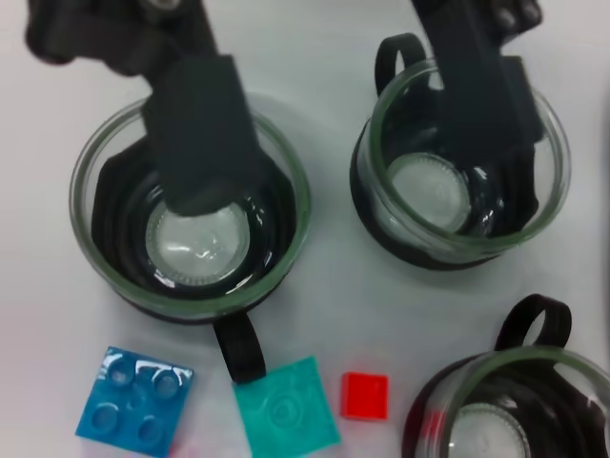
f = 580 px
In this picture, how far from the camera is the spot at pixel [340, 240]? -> Maybe 24 cm.
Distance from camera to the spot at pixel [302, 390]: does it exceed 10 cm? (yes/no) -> Yes.
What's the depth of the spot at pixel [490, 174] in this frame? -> I'd say 24 cm.
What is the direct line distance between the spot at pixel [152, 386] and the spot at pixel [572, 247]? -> That's roughly 18 cm.
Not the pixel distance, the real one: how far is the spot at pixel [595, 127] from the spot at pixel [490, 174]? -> About 7 cm.
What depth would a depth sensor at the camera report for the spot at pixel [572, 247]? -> Roughly 25 cm from the viewpoint.
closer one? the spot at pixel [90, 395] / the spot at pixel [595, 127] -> That's the spot at pixel [90, 395].
